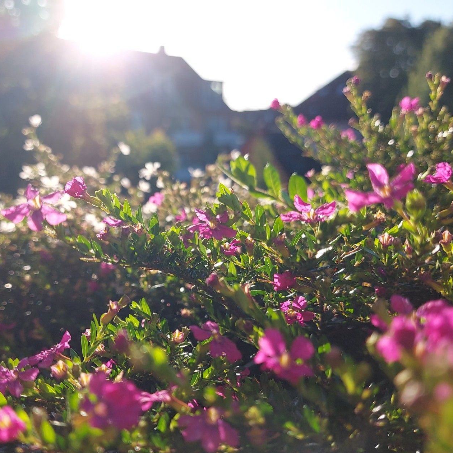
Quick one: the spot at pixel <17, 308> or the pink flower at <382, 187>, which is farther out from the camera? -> The spot at pixel <17, 308> sits farther back.
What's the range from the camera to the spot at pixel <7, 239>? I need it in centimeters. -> Close to 19.4 centimeters.
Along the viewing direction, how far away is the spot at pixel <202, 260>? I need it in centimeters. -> Close to 14.8 centimeters.
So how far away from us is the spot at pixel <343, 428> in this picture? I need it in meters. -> Its depth is about 0.133 meters.
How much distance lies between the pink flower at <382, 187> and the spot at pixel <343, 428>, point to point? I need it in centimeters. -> My estimate is 5.6 centimeters.
